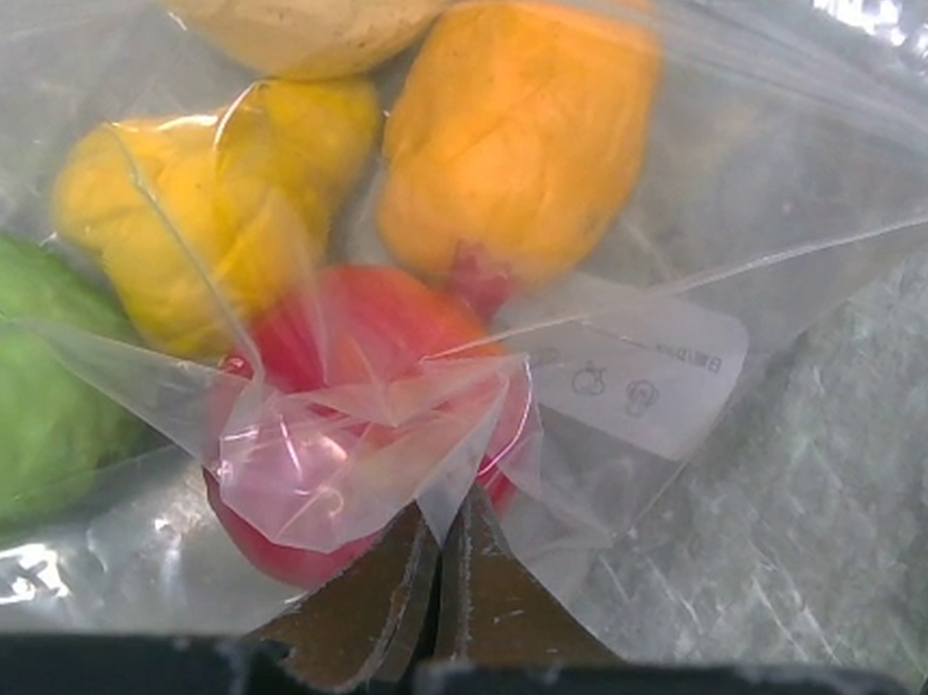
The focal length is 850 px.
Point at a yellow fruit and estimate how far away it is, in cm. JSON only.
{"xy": [201, 214], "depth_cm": 18.6}
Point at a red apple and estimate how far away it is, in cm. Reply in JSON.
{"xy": [359, 329], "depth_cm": 19.2}
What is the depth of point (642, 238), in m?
0.256
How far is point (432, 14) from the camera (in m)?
0.206
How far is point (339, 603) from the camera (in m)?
0.090
